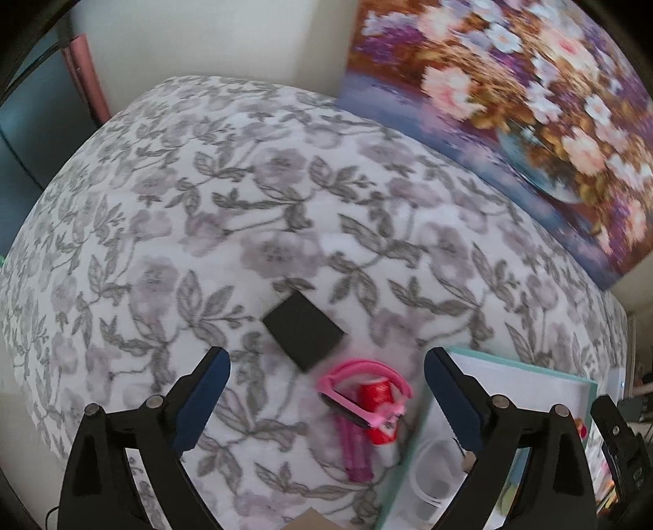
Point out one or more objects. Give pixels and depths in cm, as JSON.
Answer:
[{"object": "flat black square", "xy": [303, 331], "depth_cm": 17.6}]

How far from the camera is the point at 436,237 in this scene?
0.809ft

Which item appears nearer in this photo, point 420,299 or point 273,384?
point 273,384

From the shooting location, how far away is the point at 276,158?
274 millimetres

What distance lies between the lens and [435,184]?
0.909ft

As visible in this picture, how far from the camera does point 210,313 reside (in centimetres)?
20.2

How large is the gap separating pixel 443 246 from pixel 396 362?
5.21 inches

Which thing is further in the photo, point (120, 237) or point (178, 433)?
point (120, 237)

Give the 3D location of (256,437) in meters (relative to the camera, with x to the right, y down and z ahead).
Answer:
(-0.055, 0.127, 0.167)

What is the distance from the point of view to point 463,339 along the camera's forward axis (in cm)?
20.7

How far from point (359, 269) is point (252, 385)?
13.7 cm

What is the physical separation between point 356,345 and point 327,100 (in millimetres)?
373

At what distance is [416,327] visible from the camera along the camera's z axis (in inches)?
8.27

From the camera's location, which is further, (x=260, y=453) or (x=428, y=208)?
(x=428, y=208)

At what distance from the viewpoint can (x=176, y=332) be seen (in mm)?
192

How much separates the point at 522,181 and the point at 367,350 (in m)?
0.324

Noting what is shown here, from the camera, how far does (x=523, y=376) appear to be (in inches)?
7.53

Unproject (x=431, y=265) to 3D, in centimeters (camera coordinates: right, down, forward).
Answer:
(10.5, -1.5, 23.4)
